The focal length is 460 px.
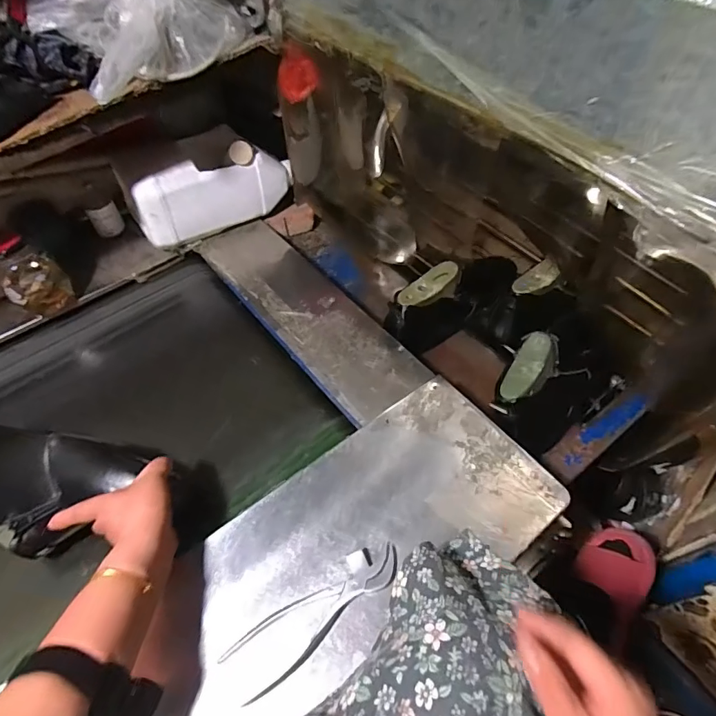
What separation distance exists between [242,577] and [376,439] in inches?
8.36

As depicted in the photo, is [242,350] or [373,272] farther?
[373,272]

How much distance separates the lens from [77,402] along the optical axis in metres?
0.678

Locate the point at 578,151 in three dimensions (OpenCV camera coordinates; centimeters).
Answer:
(20.5, -19.3, 43.3)

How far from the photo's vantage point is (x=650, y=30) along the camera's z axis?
0.331 metres

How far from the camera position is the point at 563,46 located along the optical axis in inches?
15.13

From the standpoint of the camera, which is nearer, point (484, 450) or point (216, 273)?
point (484, 450)

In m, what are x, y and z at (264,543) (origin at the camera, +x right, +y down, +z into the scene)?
(-0.102, 0.201, 0.505)

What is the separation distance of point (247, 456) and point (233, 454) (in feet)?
0.065

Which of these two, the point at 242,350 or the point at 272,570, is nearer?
the point at 272,570

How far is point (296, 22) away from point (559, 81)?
1.378ft

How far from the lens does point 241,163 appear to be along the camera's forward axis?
0.793 metres

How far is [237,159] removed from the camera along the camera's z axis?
787mm

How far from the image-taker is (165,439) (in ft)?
2.067

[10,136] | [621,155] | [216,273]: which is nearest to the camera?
[621,155]

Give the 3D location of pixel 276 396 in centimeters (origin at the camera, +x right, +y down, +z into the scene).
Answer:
(-11.3, 5.4, 64.2)

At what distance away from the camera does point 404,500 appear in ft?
1.750

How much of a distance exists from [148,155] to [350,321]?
522 millimetres

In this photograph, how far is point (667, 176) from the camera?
385 millimetres

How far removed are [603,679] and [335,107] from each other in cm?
69.8

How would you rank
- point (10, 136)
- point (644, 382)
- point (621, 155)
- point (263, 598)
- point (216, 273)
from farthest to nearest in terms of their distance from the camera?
point (216, 273), point (644, 382), point (10, 136), point (263, 598), point (621, 155)

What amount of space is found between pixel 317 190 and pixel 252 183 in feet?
0.382

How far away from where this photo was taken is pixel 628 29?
1.120ft
